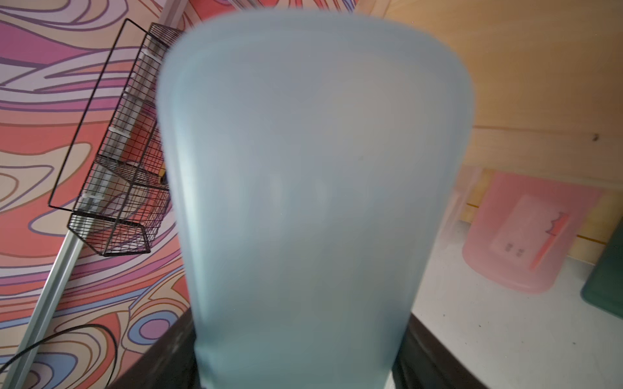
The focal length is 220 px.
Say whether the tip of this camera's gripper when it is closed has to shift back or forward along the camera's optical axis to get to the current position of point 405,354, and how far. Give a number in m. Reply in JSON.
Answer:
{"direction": "back", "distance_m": 0.031}

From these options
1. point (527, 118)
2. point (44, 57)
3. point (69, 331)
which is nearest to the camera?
point (527, 118)

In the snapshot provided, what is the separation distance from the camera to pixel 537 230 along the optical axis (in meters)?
0.219

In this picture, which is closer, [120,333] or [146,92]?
[146,92]

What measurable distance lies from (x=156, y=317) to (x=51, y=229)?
310mm

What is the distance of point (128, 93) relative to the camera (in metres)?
0.407

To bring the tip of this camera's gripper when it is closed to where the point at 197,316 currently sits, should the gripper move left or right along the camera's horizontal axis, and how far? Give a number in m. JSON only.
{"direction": "left", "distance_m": 0.033}

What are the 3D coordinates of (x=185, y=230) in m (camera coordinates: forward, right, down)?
(0.062, -0.033, 0.010)

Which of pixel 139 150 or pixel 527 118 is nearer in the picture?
pixel 527 118

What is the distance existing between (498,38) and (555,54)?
0.113 ft

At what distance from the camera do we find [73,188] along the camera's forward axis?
41.9 centimetres

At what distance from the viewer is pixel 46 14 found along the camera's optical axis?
0.351 metres

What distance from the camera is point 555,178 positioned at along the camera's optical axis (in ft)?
0.340

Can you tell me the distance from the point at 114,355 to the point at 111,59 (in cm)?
63.7

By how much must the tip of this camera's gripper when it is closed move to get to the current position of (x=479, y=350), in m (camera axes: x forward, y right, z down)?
(0.157, 0.207, 0.119)

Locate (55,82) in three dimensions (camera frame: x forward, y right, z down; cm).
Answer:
(37.3, -42.1, -17.9)

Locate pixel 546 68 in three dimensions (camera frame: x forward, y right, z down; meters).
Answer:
(0.117, 0.132, -0.062)

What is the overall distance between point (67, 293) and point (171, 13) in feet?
1.909

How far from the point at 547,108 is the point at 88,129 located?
60.9cm

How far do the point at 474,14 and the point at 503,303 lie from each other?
0.278 m

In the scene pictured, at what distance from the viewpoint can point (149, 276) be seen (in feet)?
1.798

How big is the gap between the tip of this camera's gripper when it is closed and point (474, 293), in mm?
285

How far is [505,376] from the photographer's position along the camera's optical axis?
233mm

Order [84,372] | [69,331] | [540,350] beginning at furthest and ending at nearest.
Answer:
[84,372] > [69,331] > [540,350]

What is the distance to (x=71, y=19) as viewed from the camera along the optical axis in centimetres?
36.6

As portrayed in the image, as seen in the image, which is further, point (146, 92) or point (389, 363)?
point (146, 92)

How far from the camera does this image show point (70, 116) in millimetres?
393
